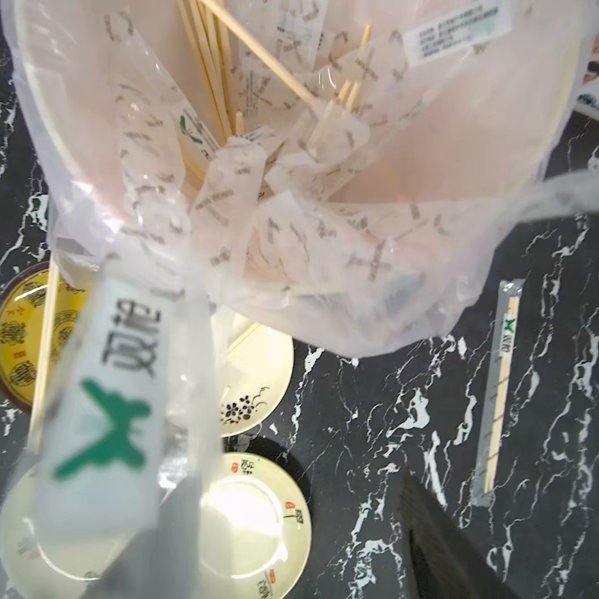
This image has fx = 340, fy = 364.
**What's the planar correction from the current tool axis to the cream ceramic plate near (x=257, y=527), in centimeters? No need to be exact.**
To line the gripper up with the cream ceramic plate near (x=257, y=527), it should move 5 cm left and 26 cm down.

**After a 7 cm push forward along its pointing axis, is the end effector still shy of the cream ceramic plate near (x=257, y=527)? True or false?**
True

